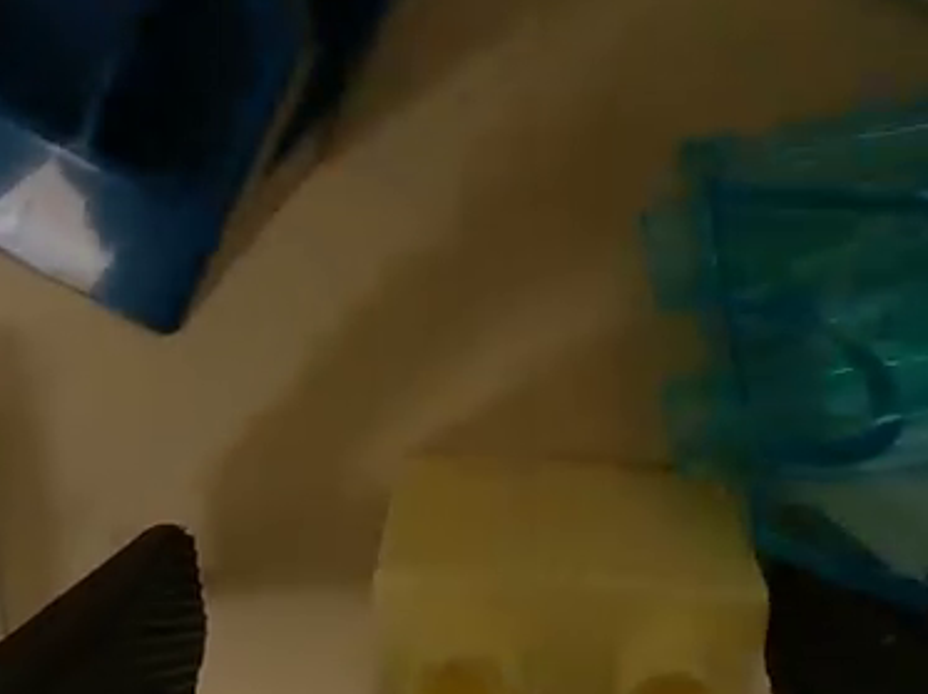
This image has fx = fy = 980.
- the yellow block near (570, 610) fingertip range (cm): 1.8
